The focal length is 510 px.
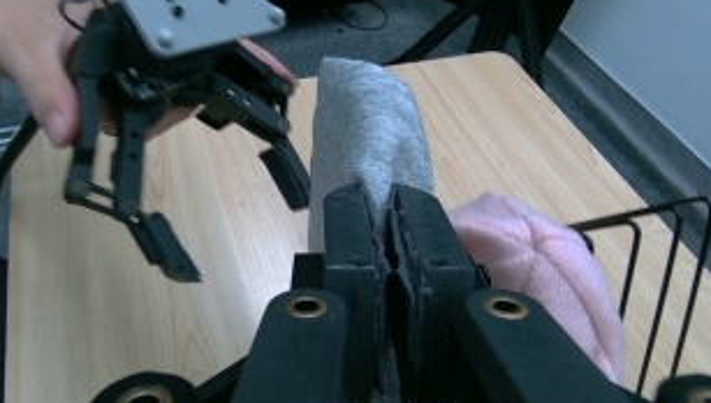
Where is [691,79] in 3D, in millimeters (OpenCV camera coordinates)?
(901, -327, 1377)

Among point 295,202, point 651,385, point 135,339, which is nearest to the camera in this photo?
point 295,202

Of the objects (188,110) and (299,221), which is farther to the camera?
(299,221)

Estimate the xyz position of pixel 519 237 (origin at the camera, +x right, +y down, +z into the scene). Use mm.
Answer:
(76, 17, 238)

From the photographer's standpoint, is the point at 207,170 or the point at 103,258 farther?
the point at 207,170

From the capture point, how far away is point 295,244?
446mm

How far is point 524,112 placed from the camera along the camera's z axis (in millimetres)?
605

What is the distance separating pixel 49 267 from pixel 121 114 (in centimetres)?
23.8

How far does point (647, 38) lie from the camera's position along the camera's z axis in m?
1.47

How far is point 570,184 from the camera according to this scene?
53.9 cm

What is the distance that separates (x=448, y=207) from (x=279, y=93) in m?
0.26

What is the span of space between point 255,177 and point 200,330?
16.4cm

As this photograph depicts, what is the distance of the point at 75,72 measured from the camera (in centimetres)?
22.6

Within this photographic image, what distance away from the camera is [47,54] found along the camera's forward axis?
0.731 ft

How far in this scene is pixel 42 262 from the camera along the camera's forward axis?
402mm

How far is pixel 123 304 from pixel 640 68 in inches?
62.56

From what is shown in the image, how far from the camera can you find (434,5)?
1820 mm

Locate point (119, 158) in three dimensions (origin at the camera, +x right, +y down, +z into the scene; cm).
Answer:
(-10.9, -2.0, 22.6)

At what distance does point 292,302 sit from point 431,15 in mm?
1857

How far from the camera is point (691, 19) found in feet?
4.39

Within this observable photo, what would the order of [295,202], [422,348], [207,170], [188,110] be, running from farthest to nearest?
[207,170] > [295,202] > [188,110] > [422,348]

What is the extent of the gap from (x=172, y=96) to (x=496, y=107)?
447 millimetres

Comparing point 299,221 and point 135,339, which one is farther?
point 299,221
